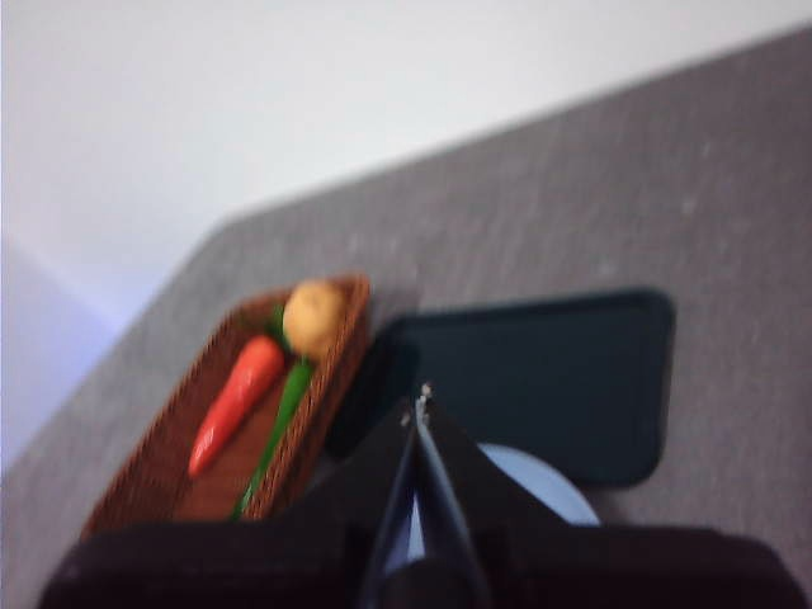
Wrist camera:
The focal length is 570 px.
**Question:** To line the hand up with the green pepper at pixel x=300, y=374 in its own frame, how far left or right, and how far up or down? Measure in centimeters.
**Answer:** 10.2 to the left; 17.1 down

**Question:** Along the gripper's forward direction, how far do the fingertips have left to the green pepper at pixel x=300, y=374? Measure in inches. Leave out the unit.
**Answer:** 13.2

